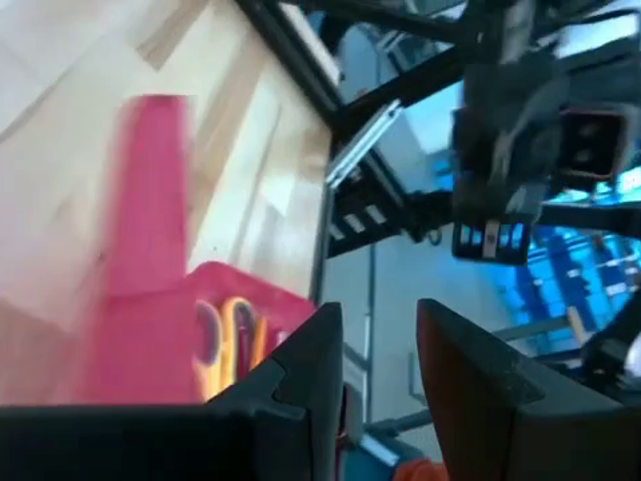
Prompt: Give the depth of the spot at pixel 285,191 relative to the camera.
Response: Approx. 48.0 centimetres.

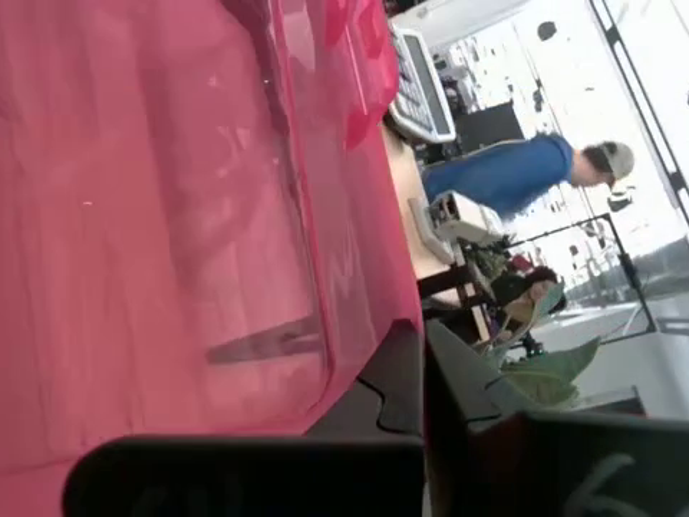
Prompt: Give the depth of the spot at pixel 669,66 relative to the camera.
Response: Approx. 296.5 centimetres.

